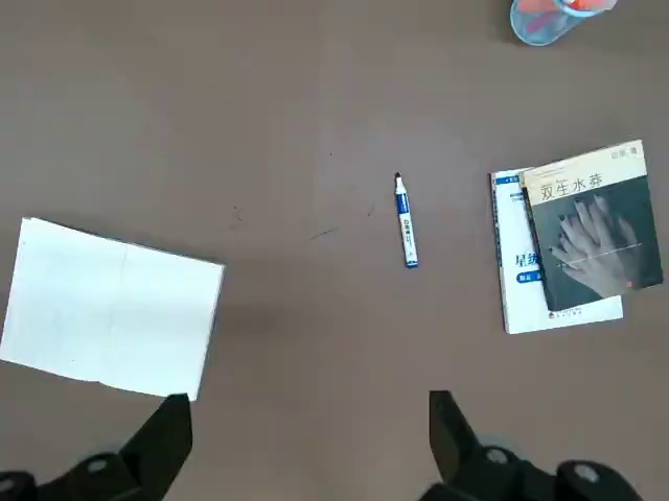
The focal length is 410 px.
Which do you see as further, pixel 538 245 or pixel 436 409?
pixel 538 245

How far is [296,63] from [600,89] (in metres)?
0.436

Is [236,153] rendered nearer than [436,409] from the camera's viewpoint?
No

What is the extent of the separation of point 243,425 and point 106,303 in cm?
26.8

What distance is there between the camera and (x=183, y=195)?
0.574 meters

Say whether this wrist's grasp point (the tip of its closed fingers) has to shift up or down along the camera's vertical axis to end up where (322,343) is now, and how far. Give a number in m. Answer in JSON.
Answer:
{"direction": "down", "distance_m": 0.081}

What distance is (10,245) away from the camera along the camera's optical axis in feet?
1.882

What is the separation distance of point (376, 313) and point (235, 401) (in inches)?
9.82

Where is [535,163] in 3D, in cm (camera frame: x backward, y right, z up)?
(-58.3, 28.9, 12.9)

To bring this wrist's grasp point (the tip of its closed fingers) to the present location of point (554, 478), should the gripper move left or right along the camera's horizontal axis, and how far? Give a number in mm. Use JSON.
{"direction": "right", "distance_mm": 60}

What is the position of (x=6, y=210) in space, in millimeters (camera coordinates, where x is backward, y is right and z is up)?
(-569, -466, 60)

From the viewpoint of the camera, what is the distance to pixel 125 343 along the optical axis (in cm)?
57.8

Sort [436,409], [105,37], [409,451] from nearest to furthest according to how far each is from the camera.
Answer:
[436,409], [105,37], [409,451]

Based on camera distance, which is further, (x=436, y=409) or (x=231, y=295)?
(x=231, y=295)

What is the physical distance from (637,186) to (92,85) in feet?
2.529

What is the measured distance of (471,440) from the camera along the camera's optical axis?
0.106 metres

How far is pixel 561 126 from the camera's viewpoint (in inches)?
22.79

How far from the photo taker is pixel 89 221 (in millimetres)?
574

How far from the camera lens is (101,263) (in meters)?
0.568

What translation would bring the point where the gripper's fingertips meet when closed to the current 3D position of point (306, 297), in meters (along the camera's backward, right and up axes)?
(-0.437, -0.034, -0.012)

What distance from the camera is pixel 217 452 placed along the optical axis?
613mm

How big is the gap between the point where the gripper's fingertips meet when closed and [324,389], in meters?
0.477

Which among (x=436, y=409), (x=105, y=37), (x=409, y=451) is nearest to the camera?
(x=436, y=409)

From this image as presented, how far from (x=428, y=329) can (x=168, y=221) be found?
0.409 metres

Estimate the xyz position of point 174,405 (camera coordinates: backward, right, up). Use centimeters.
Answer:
(-13.0, -5.2, -5.0)

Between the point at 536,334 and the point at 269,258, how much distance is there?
0.416 metres

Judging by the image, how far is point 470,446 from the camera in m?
0.104
